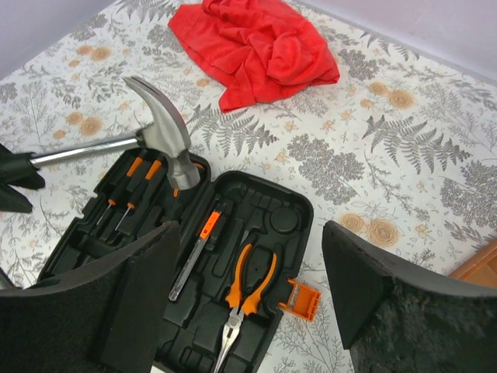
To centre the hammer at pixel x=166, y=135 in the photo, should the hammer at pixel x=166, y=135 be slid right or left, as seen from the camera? Right.
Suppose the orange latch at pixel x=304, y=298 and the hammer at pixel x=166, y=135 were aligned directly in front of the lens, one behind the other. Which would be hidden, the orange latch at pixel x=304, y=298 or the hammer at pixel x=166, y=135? The orange latch.
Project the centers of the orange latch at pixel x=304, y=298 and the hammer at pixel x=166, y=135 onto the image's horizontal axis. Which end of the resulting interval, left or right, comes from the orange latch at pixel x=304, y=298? Right.
